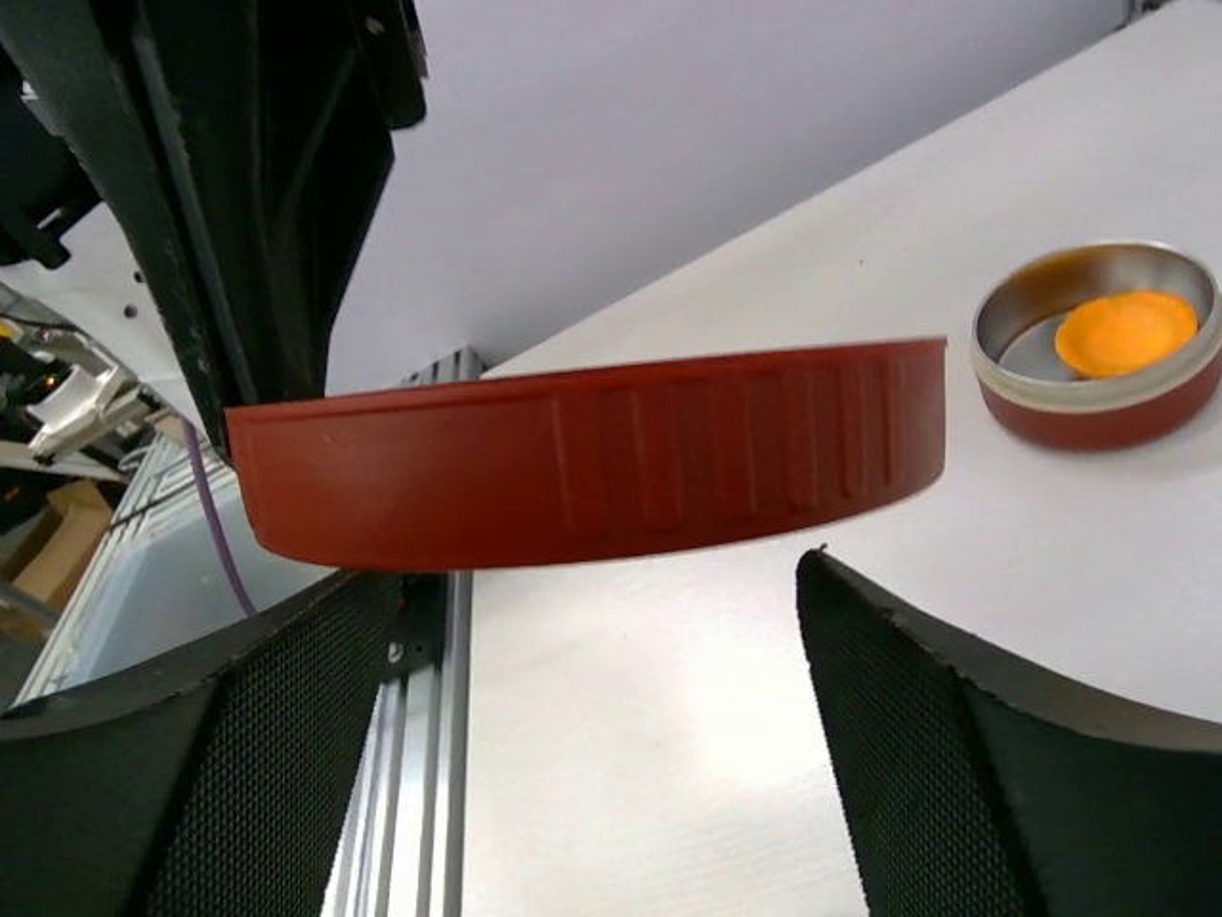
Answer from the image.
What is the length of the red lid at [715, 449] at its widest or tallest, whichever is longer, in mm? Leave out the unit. 93
